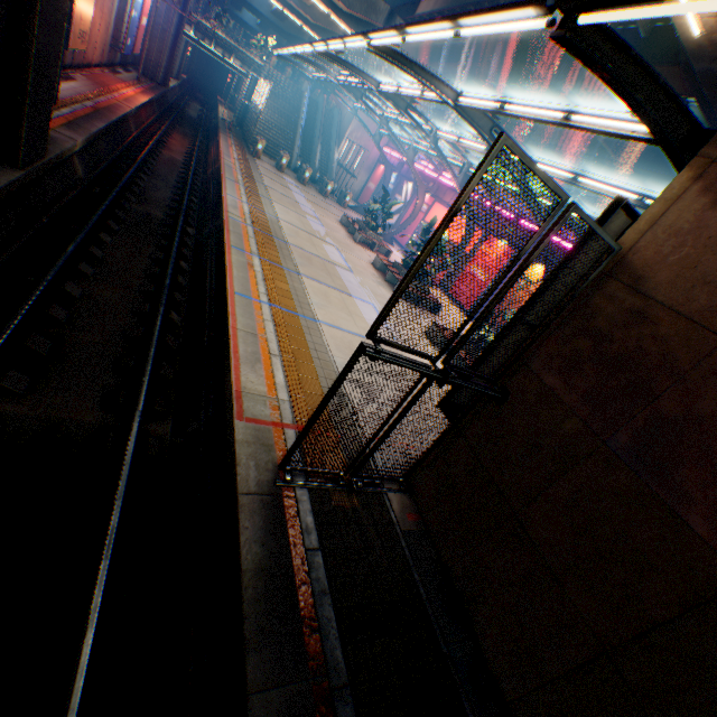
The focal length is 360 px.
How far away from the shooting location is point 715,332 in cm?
361

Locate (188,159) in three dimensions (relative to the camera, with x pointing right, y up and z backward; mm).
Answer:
(-9905, 11605, -20922)

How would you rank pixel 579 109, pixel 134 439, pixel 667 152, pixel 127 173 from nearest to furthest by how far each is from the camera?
pixel 134 439 → pixel 667 152 → pixel 127 173 → pixel 579 109

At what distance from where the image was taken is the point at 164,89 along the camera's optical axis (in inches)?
1204

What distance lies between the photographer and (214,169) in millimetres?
21125

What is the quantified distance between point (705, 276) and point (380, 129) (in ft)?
105

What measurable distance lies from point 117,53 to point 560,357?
34.2 m

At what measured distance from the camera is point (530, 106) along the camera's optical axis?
330 inches

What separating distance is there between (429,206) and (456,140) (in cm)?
1226

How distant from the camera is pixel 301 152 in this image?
3484 cm

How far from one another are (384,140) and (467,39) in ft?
37.3

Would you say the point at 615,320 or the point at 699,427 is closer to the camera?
the point at 699,427

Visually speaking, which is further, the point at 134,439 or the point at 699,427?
the point at 134,439

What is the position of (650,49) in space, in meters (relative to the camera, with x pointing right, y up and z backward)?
(13.42, 14.19, -16.48)

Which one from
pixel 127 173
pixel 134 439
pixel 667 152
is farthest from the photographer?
pixel 127 173

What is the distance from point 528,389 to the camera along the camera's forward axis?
5.09m

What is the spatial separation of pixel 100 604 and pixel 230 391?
10.5 ft

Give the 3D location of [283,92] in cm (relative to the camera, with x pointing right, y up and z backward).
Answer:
(-729, 2605, -3509)

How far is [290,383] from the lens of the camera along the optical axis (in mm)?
7105

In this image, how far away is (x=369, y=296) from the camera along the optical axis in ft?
48.0

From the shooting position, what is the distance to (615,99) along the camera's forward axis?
2311cm

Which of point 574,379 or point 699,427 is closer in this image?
point 699,427

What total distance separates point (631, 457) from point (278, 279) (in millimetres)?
9573
